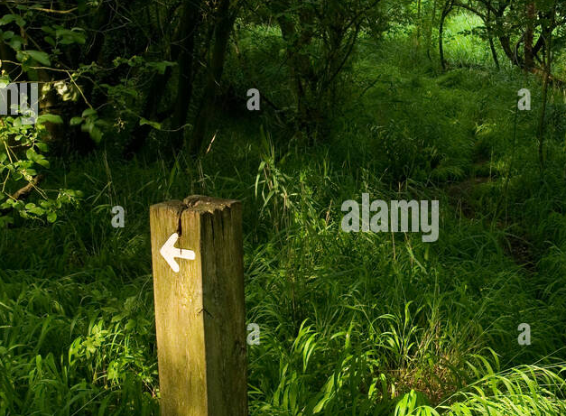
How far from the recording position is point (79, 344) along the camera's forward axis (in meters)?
3.62

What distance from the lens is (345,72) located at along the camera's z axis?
7.57 m

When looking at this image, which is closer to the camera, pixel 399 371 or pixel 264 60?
pixel 399 371

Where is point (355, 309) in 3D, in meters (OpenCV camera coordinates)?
(0.36, 0.51, 3.99)

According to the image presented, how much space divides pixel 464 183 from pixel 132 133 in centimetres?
268

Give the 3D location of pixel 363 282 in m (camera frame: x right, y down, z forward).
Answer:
(0.43, 0.40, 4.26)

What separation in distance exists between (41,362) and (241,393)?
122 cm

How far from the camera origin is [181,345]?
96.8 inches

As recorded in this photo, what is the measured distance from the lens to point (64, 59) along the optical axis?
20.0ft

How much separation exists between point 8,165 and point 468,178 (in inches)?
164

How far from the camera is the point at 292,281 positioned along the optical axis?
421 cm

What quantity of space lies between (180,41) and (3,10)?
127cm

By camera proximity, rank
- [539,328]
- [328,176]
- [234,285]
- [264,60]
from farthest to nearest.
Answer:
[264,60] → [328,176] → [539,328] → [234,285]

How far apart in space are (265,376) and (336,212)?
184 cm

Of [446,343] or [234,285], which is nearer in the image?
[234,285]

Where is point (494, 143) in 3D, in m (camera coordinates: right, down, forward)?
(1.95, -0.60, 7.29)

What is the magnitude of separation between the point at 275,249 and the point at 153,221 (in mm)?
2385

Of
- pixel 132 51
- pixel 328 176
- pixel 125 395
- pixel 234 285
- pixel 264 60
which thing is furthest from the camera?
pixel 264 60

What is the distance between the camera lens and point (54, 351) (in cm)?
381

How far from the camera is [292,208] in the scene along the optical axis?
4.91m

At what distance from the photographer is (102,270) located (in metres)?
4.50

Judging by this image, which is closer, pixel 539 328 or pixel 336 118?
pixel 539 328

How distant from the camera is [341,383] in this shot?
3.44 m
